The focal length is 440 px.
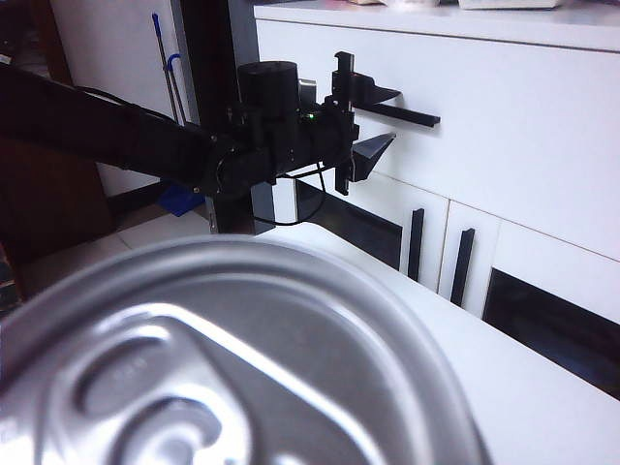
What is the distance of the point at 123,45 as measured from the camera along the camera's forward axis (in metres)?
2.112

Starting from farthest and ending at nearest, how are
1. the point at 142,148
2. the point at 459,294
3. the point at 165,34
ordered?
the point at 165,34 > the point at 459,294 > the point at 142,148

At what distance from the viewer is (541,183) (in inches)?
18.72

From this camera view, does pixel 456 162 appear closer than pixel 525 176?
No

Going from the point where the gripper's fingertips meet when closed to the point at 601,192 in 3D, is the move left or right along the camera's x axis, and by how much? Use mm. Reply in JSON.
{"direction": "right", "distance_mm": 288}

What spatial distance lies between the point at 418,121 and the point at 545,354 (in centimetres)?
32.9

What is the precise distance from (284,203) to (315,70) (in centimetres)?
28.2

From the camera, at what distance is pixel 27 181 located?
1.963m

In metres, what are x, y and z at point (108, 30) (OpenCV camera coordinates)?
(-0.957, -0.925, 2.041)

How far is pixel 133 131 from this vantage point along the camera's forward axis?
1.126 ft

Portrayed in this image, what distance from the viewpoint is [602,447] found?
395mm

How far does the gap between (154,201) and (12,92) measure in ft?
8.029

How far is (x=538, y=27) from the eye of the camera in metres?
0.418

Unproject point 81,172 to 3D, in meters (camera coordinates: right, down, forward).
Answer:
(-1.118, -0.278, 2.118)

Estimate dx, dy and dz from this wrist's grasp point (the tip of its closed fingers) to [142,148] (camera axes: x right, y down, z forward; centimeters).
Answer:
(-12.9, -10.3, 25.7)

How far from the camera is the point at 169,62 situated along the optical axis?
220.7 centimetres

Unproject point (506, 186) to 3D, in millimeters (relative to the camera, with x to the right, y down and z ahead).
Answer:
(218, -51, 507)

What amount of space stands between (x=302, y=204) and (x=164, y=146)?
0.488 metres

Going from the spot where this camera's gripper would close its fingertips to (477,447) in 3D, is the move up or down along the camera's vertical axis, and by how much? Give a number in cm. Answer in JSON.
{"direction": "down", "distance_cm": 15.8}

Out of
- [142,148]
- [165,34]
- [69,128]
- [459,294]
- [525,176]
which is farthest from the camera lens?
[165,34]

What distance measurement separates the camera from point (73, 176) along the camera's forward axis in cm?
209.9

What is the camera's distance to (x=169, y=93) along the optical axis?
232.3 centimetres

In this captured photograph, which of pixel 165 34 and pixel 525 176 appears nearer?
pixel 525 176

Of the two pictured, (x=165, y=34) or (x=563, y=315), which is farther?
(x=165, y=34)

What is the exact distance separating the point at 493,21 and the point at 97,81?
2.101 metres

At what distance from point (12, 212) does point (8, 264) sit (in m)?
0.422

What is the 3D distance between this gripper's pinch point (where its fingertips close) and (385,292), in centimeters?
48.7
